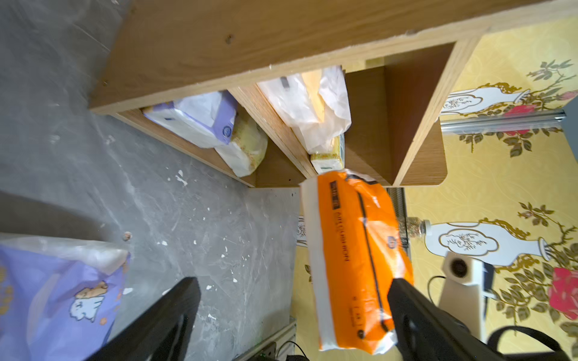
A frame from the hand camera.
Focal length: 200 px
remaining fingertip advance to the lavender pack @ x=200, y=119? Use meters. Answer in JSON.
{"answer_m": 0.181}
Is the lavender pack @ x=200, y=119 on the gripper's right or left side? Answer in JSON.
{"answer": "left"}
